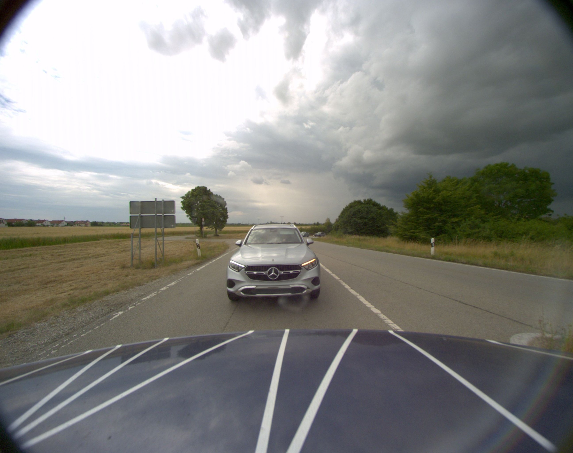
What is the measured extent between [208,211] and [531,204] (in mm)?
36833

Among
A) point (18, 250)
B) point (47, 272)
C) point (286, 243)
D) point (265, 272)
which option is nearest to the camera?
point (265, 272)

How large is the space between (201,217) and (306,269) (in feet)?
101

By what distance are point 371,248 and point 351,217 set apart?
2108 centimetres

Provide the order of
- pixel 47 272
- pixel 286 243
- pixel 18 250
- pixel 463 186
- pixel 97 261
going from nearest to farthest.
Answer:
1. pixel 286 243
2. pixel 47 272
3. pixel 97 261
4. pixel 18 250
5. pixel 463 186

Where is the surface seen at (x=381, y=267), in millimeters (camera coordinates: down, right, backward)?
(1594, 3850, -8260)

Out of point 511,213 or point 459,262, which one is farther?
point 511,213

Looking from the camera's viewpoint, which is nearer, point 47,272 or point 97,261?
point 47,272

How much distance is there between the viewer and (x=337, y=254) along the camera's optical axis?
41.1 feet

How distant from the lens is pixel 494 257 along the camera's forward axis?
9933 mm

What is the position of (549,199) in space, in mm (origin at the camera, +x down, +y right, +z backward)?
(-2686, 24105, -18492)

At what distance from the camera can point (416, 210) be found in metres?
19.6

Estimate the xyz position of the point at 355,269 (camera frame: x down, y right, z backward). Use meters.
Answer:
(1.58, 2.64, -7.79)

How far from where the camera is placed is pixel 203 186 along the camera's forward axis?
106 ft

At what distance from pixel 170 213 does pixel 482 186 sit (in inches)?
1095

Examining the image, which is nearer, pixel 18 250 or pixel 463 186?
pixel 18 250

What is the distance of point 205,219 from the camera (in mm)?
31792

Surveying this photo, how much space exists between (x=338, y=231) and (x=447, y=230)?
22.4 m

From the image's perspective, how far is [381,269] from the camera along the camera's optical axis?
7891mm

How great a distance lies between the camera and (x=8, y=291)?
6.17 meters

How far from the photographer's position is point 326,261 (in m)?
9.66

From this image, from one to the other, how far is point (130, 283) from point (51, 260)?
8.77 metres

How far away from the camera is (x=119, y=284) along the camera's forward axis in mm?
6356
